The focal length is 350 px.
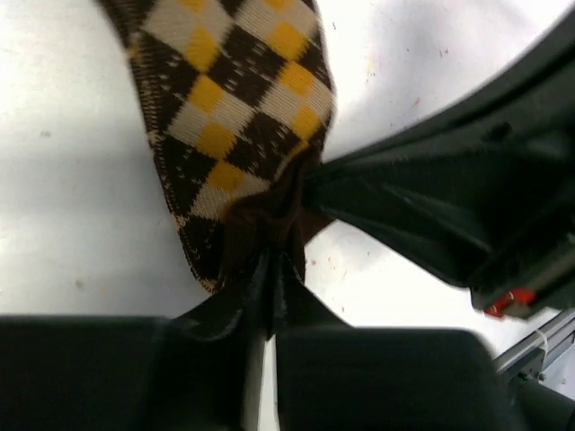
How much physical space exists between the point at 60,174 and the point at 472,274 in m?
0.151

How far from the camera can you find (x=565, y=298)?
0.379 feet

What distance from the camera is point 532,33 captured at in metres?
0.287

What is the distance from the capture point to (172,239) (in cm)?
13.9

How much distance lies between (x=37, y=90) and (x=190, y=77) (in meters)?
0.046

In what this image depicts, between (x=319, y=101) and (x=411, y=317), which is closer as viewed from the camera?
(x=319, y=101)

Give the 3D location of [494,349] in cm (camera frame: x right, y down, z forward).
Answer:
(23.2, 14.7, 38.7)

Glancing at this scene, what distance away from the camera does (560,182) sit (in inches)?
4.06

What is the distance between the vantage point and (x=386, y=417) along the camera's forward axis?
1.13 inches

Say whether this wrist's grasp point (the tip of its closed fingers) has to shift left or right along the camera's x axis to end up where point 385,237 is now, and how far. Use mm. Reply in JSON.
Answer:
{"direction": "right", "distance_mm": 49}

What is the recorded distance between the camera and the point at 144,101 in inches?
4.59

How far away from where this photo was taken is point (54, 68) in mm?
105

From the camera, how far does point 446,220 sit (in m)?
0.132

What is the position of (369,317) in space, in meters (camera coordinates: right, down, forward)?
(0.055, 0.065, 0.229)

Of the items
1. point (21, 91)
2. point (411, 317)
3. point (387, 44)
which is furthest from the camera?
point (411, 317)

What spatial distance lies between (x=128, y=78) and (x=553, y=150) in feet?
0.443

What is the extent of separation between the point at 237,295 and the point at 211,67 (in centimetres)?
8.1

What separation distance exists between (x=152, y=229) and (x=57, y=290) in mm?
37

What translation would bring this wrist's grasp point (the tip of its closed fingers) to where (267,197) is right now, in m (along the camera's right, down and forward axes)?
(-0.002, -0.026, 0.000)

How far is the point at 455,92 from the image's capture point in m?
0.236

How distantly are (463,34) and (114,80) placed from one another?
0.220m

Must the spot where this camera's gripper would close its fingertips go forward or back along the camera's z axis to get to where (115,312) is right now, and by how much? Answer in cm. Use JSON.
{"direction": "back", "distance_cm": 1.8}

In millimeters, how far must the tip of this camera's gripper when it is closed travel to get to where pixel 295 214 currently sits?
22

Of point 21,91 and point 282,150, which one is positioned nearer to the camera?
point 21,91

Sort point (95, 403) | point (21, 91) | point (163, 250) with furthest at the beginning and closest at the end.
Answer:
point (163, 250) → point (21, 91) → point (95, 403)

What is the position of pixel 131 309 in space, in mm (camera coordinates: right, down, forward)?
(-59, 35, 134)
